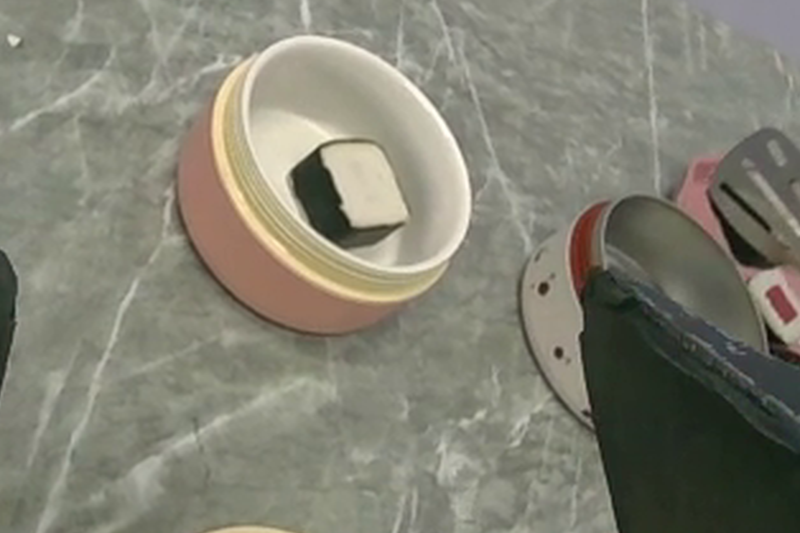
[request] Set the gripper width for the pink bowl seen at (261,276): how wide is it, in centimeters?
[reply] approximately 11.2 cm
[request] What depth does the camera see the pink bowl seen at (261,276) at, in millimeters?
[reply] approximately 372 mm
